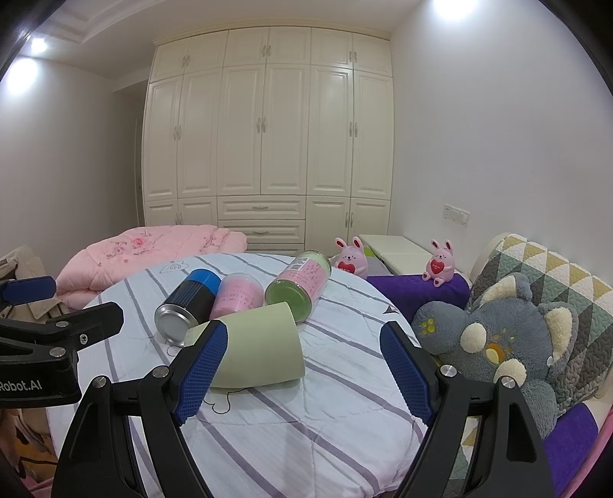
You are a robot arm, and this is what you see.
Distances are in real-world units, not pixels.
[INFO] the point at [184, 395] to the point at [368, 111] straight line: 2.270 m
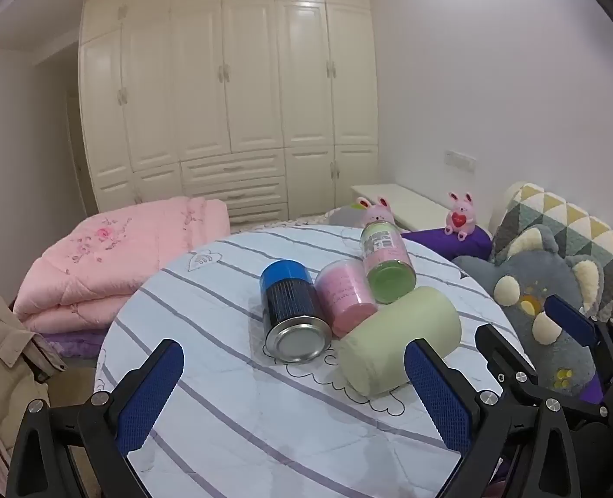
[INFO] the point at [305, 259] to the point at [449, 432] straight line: 0.382 m
